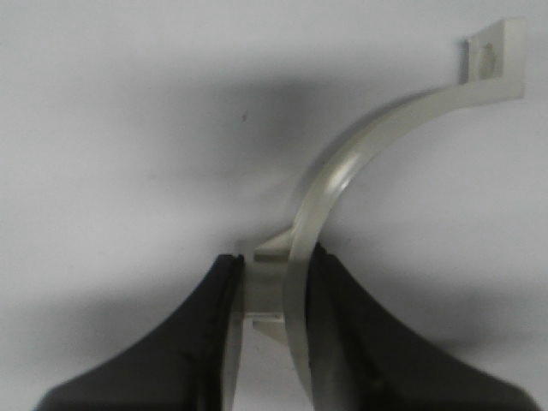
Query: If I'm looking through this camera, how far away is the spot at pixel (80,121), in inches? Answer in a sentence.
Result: The z-distance from the camera to the spot at pixel (80,121) is 5.1 inches.
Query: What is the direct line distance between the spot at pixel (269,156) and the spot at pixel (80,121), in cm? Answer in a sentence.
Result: In the real scene, the spot at pixel (269,156) and the spot at pixel (80,121) are separated by 5.8 centimetres, point to point.
